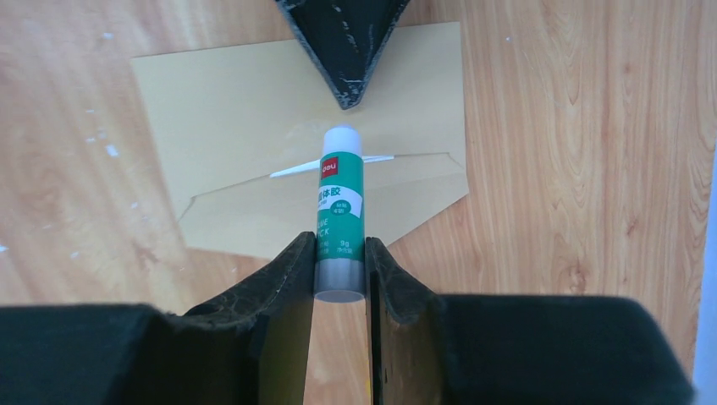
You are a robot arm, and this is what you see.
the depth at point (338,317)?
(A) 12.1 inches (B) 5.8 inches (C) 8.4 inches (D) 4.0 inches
(A)
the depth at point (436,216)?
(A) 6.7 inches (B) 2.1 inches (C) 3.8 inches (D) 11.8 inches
(D)
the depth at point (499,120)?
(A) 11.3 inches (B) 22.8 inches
(A)
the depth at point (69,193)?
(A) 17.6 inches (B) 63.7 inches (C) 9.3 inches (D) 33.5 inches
(C)
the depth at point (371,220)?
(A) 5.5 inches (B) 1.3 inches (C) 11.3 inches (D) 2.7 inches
(C)
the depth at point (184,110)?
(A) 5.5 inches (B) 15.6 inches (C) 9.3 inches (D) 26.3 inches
(C)
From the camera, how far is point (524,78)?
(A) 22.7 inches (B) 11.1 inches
(B)
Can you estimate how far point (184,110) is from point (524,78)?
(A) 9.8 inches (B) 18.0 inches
(A)
